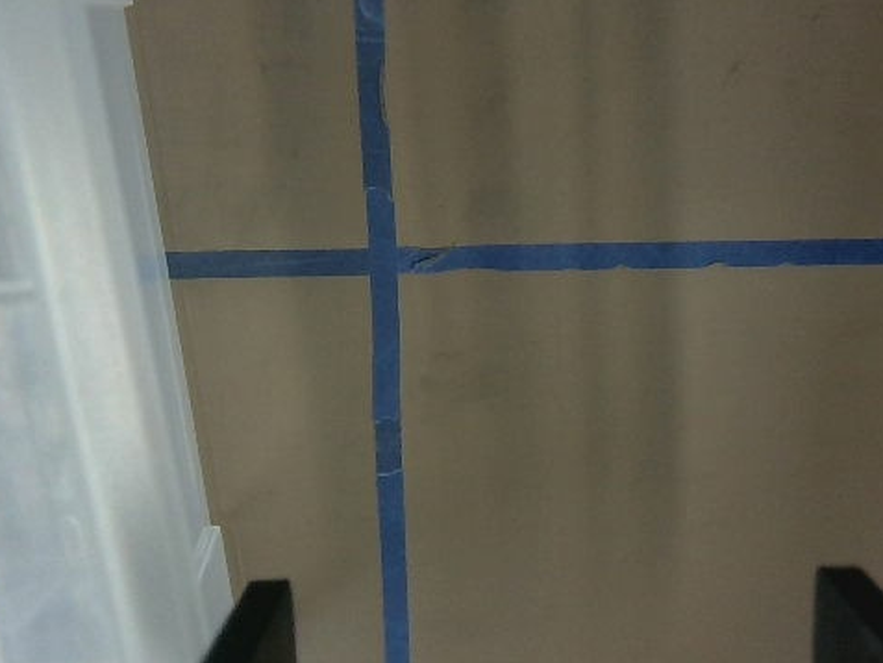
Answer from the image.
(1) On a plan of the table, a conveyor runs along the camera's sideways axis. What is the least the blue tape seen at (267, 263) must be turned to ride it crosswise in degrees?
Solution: 86
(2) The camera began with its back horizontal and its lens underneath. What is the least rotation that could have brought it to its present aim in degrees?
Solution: 19
